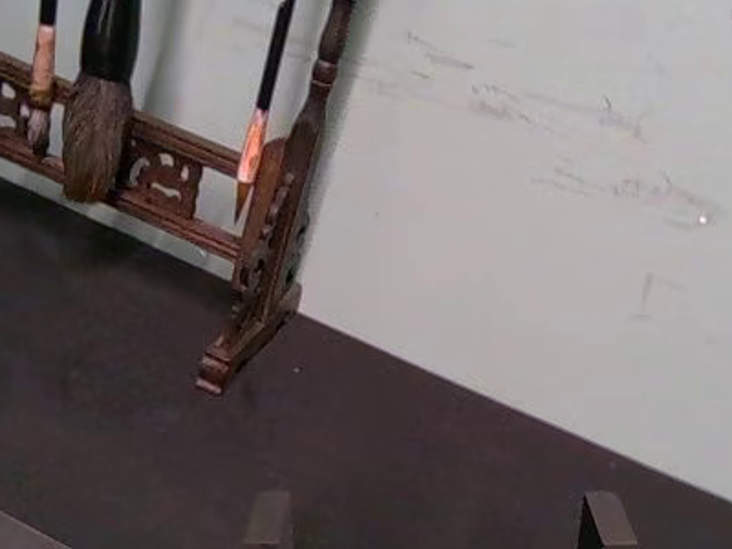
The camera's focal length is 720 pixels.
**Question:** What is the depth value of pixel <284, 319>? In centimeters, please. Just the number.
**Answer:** 43.6

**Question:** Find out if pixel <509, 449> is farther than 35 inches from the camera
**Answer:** No

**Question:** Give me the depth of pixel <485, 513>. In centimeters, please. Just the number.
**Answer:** 34.6

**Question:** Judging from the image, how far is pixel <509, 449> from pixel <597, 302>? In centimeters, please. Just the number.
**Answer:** 9.4

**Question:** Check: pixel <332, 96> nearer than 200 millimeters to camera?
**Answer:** No

